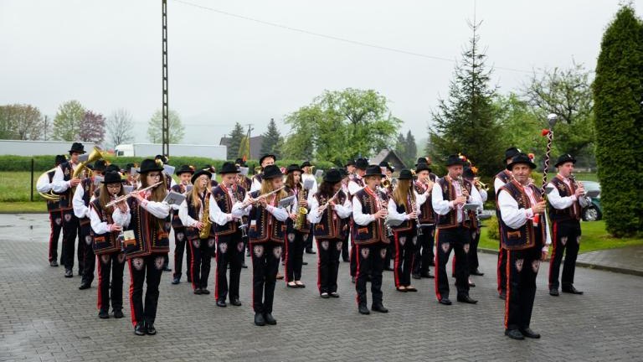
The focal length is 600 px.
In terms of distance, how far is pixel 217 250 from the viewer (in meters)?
9.47

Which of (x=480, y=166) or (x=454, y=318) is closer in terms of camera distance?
(x=454, y=318)

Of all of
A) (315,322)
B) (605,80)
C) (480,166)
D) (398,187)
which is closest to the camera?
(315,322)

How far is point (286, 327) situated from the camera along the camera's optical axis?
8008mm

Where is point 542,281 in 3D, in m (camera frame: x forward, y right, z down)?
(11.92, 4.40, 2.00)

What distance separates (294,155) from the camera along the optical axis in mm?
74062

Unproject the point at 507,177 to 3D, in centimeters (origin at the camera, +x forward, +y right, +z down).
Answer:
(970, 303, -6)

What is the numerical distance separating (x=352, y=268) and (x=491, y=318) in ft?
11.4

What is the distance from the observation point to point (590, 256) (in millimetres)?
14695

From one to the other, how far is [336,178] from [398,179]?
1042 mm

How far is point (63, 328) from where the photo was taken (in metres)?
7.72

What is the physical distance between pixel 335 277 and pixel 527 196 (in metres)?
3.99

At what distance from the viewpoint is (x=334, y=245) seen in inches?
415

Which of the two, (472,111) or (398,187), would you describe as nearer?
(398,187)

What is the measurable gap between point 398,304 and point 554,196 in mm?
3280

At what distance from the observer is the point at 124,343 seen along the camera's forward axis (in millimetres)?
7105

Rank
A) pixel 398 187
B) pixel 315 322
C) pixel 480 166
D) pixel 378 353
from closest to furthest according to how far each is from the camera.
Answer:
pixel 378 353, pixel 315 322, pixel 398 187, pixel 480 166

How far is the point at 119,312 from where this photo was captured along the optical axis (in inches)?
332

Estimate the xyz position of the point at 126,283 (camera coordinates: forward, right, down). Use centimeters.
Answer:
(1109, -361, 190)

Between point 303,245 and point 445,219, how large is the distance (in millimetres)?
3129

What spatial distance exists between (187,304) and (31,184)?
23914mm

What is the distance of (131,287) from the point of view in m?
7.62
